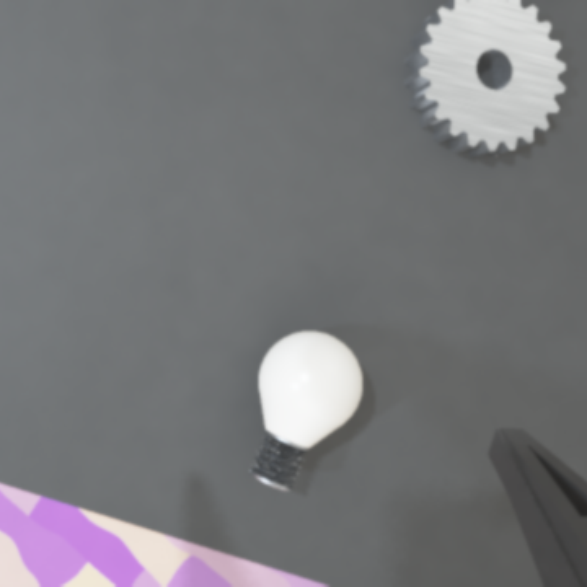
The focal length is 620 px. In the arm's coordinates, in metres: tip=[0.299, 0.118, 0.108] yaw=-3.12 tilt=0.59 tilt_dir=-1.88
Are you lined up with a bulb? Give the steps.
Bulb: pixel (302, 400)
Where the gripper would land: (147, 364)
Offset right in the picture ≈ 0.041 m
Offset up in the picture ≈ -0.007 m
Picture right, in the arm's axes = (cos(yaw), sin(yaw)) = (cos(-3.12), sin(-3.12)) = (-1.000, -0.022)
Picture up, in the arm's axes = (-sin(yaw), cos(yaw)) = (0.022, -1.000)
Move = offset right · picture right + offset up · picture up = 0.041 · (-1.000, -0.022) + (-0.007) · (0.022, -1.000) = (-0.041, 0.006) m
Goal = tip + move = (0.299, 0.118) + (-0.041, 0.006) = (0.258, 0.124) m
Length of the move = √((-0.041)² + 0.006²) = 0.041 m
Lined up (within 0.02 m)? 0.041 ≥ 0.02, so no
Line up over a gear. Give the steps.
Gear: pixel (507, 62)
Where the gripper would land: (147, 364)
Offset right in the picture ≈ 0.118 m
Offset up in the picture ≈ 0.102 m
Picture right, in the arm's axes = (cos(yaw), sin(yaw)) = (cos(-3.12), sin(-3.12)) = (-1.000, -0.022)
Picture up, in the arm's axes = (-sin(yaw), cos(yaw)) = (0.022, -1.000)
Move = offset right · picture right + offset up · picture up = 0.118 · (-1.000, -0.022) + 0.102 · (0.022, -1.000) = (-0.116, -0.105) m
Goal = tip + move = (0.299, 0.118) + (-0.116, -0.105) = (0.183, 0.013) m
Length of the move = √((-0.116)² + (-0.105)²) = 0.156 m
Lined up before the move (within 0.02 m)? 0.156 ≥ 0.02, so no
